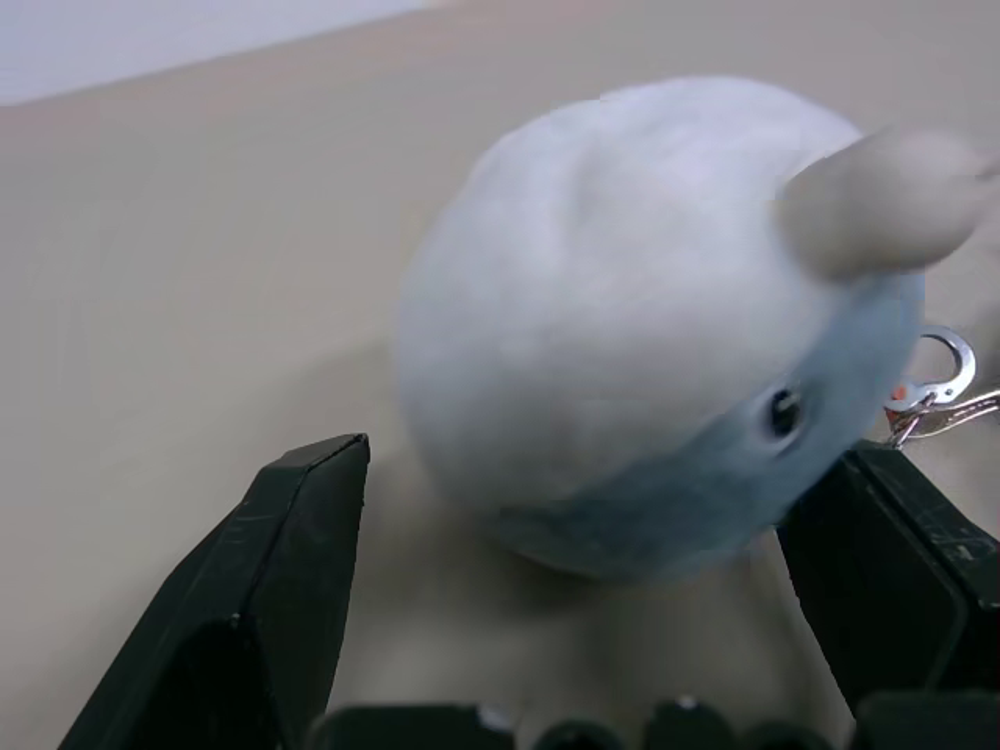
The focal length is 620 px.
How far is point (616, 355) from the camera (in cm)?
6.3
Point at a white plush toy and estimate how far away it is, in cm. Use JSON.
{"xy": [664, 292], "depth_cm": 6.2}
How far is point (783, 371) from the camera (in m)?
0.06
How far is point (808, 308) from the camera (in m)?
0.07
